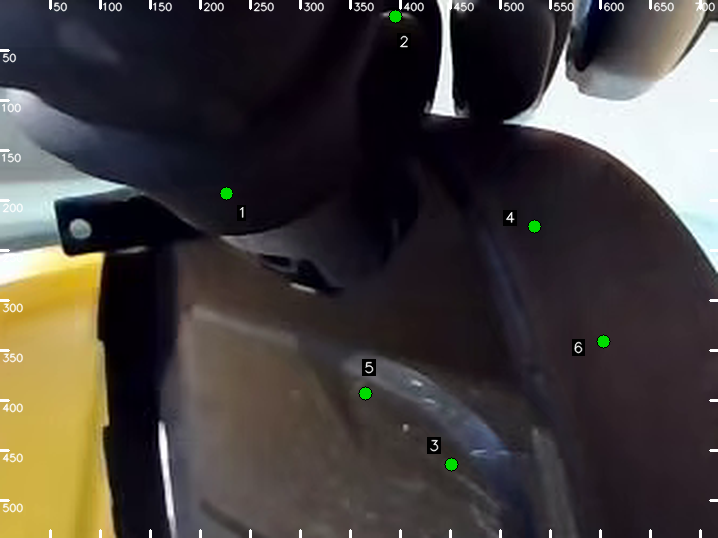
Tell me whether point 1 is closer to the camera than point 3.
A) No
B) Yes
B) Yes
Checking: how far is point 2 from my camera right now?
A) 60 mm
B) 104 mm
B) 104 mm
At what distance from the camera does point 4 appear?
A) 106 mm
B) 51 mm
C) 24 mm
A) 106 mm
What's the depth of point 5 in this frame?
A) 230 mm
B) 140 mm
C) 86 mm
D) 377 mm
B) 140 mm
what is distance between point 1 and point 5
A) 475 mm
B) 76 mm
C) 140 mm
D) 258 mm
B) 76 mm
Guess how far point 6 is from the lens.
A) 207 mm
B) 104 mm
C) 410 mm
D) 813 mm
B) 104 mm
